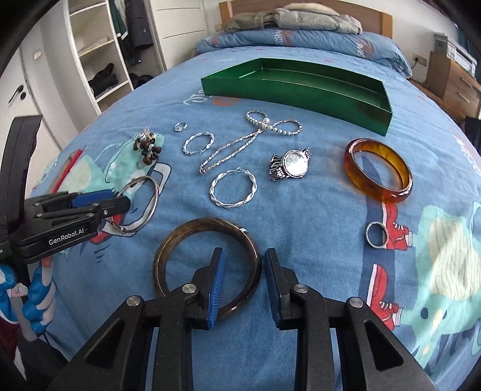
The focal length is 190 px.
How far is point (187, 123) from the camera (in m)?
0.236
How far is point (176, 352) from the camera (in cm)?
4.1
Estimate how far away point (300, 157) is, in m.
0.152
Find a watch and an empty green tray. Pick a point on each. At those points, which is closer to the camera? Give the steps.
Watch: at (293, 164), depth ≈ 15.0 cm
Empty green tray: at (300, 85), depth ≈ 19.3 cm
Compare the depths: 15.0 < 19.3
Closer: watch
